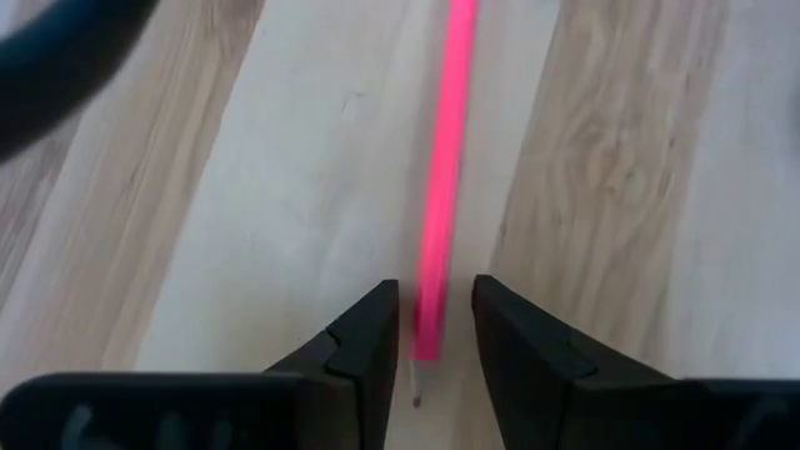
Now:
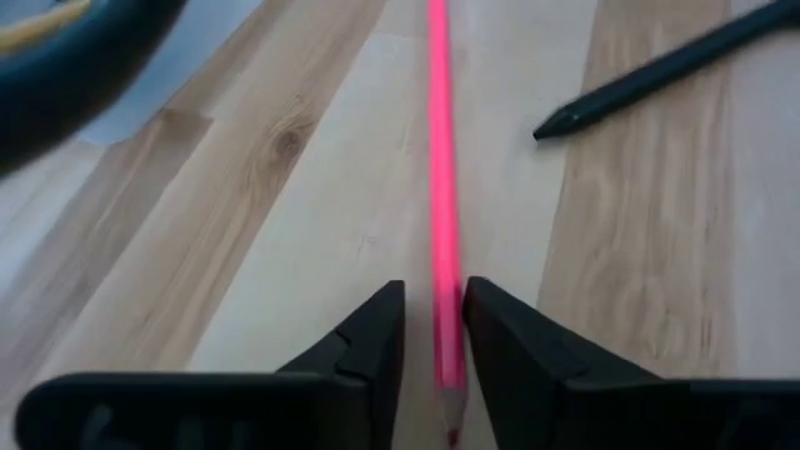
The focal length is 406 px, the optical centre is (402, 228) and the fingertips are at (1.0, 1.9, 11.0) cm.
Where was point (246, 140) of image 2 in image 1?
out of view
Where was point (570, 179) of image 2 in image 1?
[562, 30]
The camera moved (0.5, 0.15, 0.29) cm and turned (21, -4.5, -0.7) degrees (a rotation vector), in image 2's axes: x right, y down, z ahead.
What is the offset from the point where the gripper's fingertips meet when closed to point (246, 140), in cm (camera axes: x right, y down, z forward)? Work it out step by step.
Match in image 1: out of view, so can't triangulate
Depth by eye ~ 13.2 cm
Right of the camera = (x - centre x) * depth / focal length = (246 - 402) * 13.2 / 406 = -5.1 cm
Down from the camera = (y - centre y) * depth / focal length = (140 - 228) * 13.2 / 406 = -2.9 cm
Offset = (right, down, depth) - fingertips = (-5.1, -2.9, 13.2) - (1.0, 1.9, 11.0) = (-6.1, -4.8, 2.2) cm
Between the fingers? no
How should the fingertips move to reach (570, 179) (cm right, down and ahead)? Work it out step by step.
Match in image 1: (562, 30)
Lens distortion: small
Without the rotation = (562, 30) rotated by (-21, 4.5, 0.7) degrees = (584, 191)
Shift in x = 584 - 570 = 14 px
Pixels from centre = 584 - 402 = 182 px
Depth = (focal length * move right - pixels from centre * move ahead) / shift = (406 * 0.5 - 182 * 0.29) / 14 = (203 - 52.78) / 14 = 150.22 / 14 = 10.7 cm
Right of the camera = (x - centre x) * depth / focal length = (570 - 402) * 10.7 / 406 = 4.4 cm
Down from the camera = (y - centre y) * depth / focal length = (179 - 228) * 10.7 / 406 = -1.3 cm
Offset = (right, down, depth) - fingertips = (4.4, -1.3, 10.7) - (1.0, 1.9, 11.0) = (3.4, -3.2, -0.3) cm
Between the fingers? no
